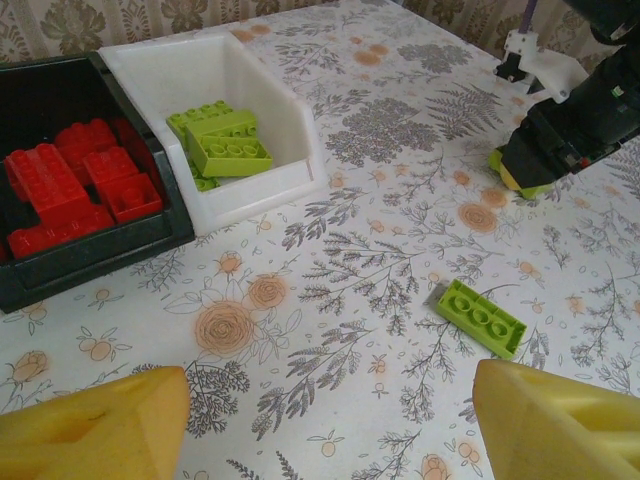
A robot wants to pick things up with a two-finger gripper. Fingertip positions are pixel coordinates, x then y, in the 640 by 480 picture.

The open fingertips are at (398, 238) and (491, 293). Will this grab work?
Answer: No

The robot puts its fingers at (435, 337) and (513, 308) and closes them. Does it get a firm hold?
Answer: Yes

